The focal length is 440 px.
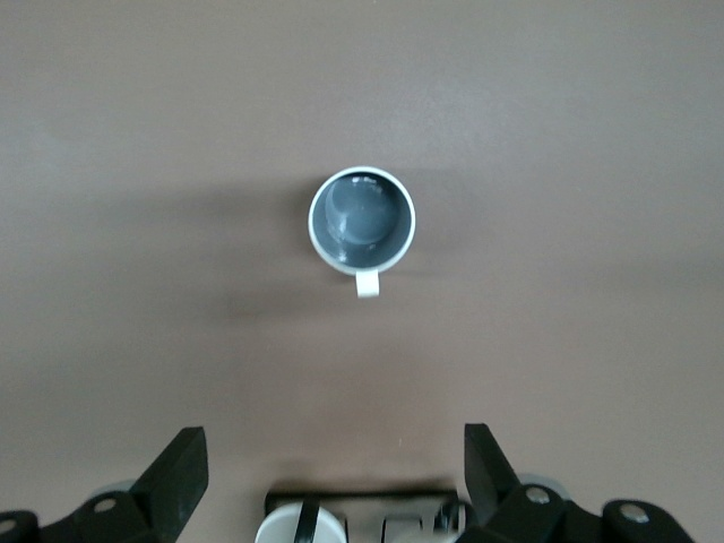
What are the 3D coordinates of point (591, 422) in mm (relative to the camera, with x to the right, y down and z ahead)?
(253, 167, 486)

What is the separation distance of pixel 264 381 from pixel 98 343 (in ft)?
0.60

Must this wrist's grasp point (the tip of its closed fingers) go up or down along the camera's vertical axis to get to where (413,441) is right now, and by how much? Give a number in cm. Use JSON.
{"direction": "down", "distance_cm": 13.1}

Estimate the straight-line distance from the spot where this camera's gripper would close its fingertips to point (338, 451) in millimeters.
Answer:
364

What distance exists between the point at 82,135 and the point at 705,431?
2.382 feet

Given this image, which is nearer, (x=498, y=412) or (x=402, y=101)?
(x=402, y=101)

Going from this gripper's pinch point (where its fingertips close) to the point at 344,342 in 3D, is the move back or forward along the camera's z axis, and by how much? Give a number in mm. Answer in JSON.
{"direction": "forward", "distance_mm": 301}

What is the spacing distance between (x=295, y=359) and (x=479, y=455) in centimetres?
36.2

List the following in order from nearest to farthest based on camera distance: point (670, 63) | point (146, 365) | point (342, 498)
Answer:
point (670, 63) < point (146, 365) < point (342, 498)

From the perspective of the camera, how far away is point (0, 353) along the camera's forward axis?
471 millimetres

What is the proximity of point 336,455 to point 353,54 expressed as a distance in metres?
0.42

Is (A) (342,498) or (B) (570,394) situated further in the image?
(A) (342,498)

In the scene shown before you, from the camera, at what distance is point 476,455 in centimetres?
13.0

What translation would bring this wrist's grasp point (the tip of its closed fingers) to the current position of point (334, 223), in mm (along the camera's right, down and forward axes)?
(-19, -108, 258)

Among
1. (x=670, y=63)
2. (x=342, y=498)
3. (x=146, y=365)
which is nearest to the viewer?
(x=670, y=63)

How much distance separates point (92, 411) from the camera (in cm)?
48.8

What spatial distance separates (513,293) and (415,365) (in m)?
0.13

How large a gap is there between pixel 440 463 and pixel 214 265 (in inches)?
13.17

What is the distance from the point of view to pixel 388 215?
0.42 m

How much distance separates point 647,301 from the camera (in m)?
0.45

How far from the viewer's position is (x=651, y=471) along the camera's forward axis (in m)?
0.50

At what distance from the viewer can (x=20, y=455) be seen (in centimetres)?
50.2

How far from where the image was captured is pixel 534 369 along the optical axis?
47.0 cm

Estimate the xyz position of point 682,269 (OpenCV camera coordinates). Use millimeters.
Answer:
(324, -4, 442)

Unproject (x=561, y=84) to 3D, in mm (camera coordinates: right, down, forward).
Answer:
(181, -174, 399)

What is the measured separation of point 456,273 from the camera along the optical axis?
0.45 meters

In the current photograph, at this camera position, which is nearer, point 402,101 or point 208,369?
point 402,101
